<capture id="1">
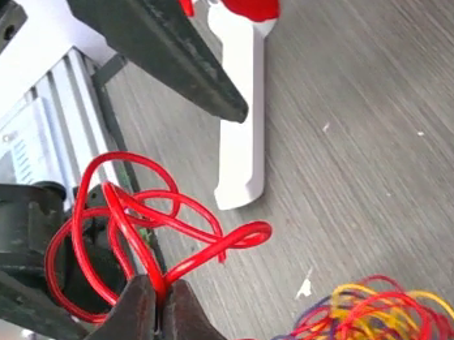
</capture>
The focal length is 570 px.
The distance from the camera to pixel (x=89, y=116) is 0.603 m.
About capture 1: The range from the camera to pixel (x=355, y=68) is 0.439 m.
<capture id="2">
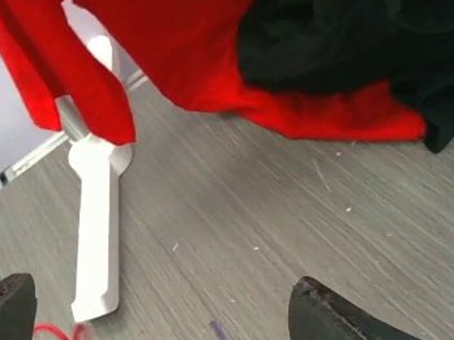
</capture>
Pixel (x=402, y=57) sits 0.438 m from the camera.
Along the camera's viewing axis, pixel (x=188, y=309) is 0.415 m out.
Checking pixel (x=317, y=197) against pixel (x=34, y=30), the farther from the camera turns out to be pixel (x=317, y=197).
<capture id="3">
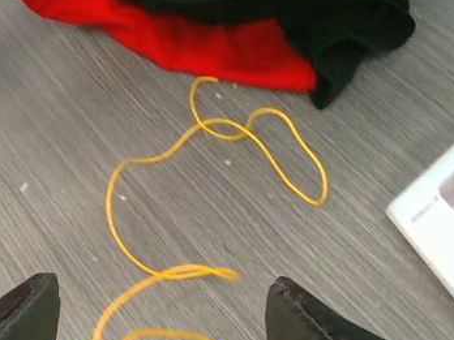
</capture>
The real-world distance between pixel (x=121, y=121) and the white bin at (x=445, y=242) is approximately 0.223 m.
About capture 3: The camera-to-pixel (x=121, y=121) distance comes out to 0.400 m.
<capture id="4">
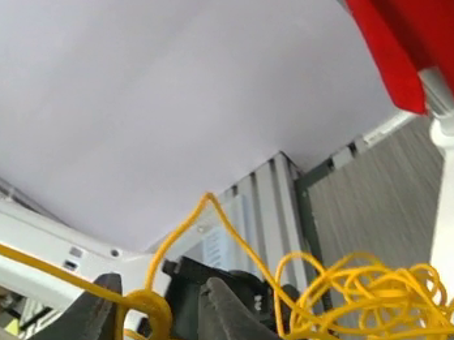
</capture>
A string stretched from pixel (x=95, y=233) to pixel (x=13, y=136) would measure 0.185 m.
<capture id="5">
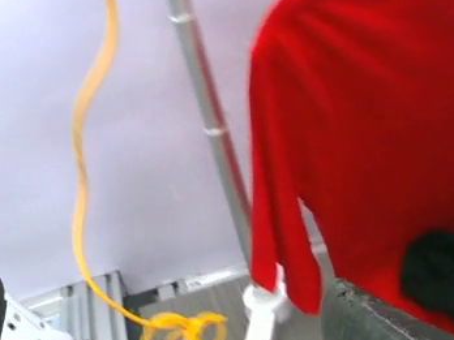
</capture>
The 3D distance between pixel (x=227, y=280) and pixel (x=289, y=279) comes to 0.259 m.
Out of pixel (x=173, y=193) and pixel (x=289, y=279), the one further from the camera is pixel (x=173, y=193).
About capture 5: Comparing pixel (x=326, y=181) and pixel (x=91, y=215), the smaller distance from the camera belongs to pixel (x=326, y=181).
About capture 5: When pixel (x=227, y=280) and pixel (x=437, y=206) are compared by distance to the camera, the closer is pixel (x=437, y=206).
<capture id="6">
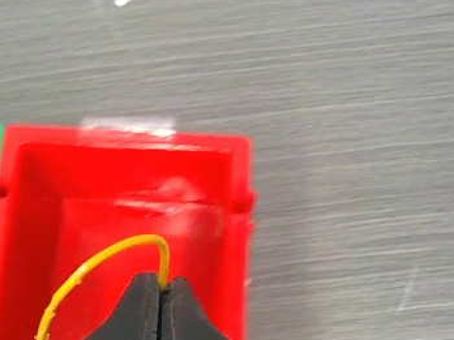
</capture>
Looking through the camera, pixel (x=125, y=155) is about 0.275 m away.
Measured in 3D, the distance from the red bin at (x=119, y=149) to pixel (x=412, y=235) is 0.179 m.
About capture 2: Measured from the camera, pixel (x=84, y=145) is 0.533 m away.
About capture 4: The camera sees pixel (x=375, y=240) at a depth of 0.503 m.
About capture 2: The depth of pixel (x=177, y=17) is 0.464 m.
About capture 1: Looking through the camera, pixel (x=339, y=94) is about 0.438 m away.
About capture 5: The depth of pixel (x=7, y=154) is 0.712 m.
